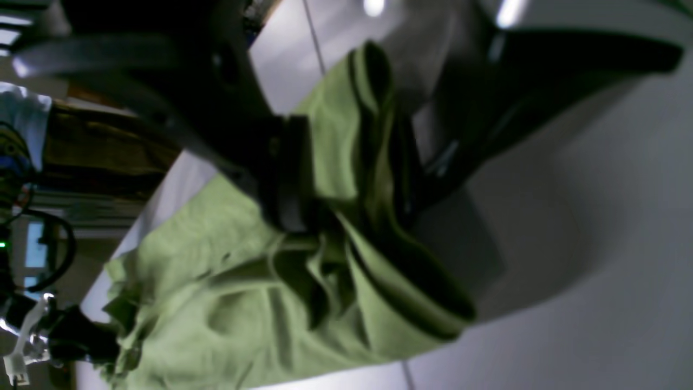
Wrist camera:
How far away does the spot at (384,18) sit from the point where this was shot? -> About 13.7 centimeters
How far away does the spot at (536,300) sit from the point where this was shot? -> About 7.9 centimeters
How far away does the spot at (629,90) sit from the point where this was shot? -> About 7.1 centimeters
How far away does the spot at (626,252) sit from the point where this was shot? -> About 6.7 centimeters
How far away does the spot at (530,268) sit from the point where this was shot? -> About 8.0 centimeters
